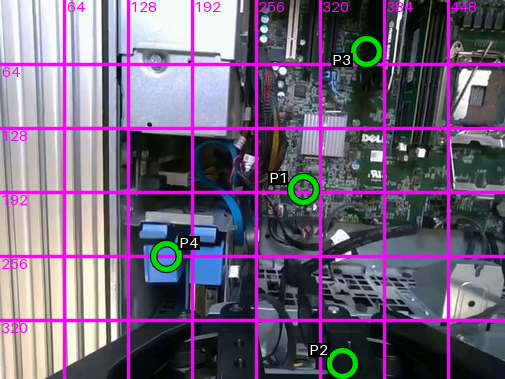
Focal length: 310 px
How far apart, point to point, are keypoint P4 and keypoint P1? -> 17.5 cm.
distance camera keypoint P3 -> 27.8 cm.
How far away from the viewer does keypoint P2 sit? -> 8.0 cm.
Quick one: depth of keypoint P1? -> 33.2 cm.
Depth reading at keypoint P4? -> 20.4 cm.
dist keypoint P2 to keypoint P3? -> 27.2 cm.
